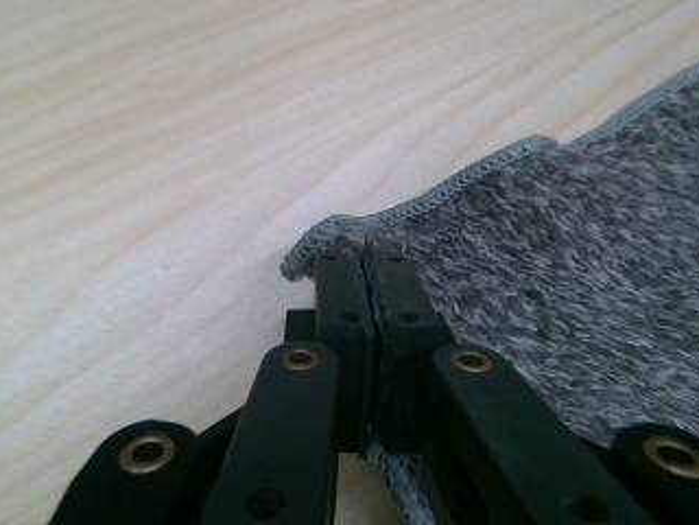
Q: How far from the spot at [461, 263] is the spot at [588, 162] (cm)? Round it.
A: ~6 cm
Q: The spot at [114, 254] from the spot at [409, 372], distance (cm)? Round it.
A: ~9 cm
Q: Under 10 cm from the camera, the spot at [409, 372]?
A: yes
Q: Estimate the distance that separates the spot at [448, 267] and the spot at [110, 274]. (Unit: cm) Round it.
A: ~9 cm
